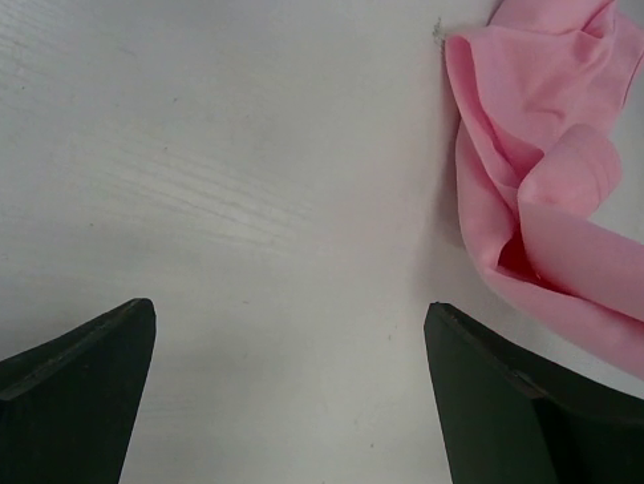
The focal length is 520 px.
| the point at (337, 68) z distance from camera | 25.6 centimeters |
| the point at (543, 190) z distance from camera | 27.4 centimeters |
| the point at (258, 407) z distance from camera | 25.2 centimeters |
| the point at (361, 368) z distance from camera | 29.7 centimeters |
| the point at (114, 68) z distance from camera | 18.9 centimeters |
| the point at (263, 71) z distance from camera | 23.0 centimeters |
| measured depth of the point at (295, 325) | 26.1 centimeters |
